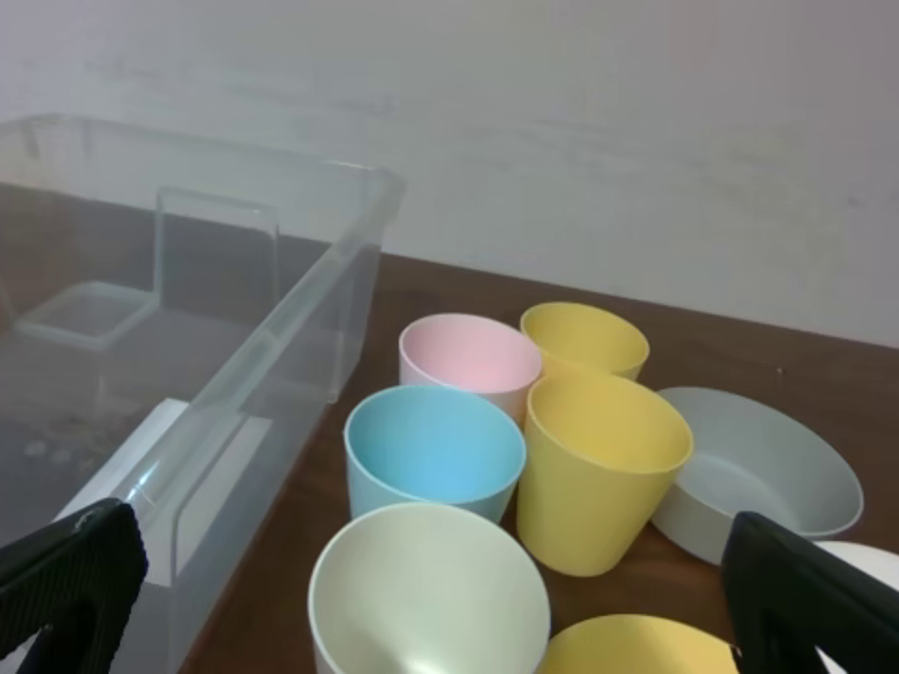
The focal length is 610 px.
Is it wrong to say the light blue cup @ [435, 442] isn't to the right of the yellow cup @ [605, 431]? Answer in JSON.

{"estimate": "no"}

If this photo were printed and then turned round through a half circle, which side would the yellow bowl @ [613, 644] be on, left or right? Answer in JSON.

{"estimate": "left"}

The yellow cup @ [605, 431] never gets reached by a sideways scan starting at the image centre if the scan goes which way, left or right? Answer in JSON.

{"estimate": "left"}

